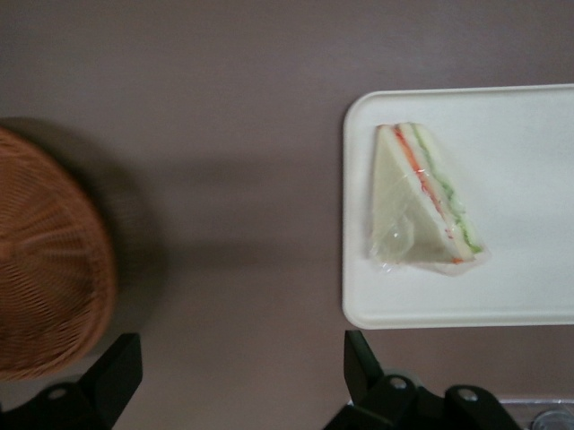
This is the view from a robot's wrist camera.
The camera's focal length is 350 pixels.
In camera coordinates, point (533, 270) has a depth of sixteen inches.
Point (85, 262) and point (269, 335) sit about nine inches from each other.
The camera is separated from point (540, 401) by eighteen inches.
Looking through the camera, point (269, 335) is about seventeen inches away.
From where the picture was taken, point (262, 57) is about thirteen inches away.
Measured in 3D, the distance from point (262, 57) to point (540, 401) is twenty-one inches.
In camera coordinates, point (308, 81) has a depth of fourteen inches.
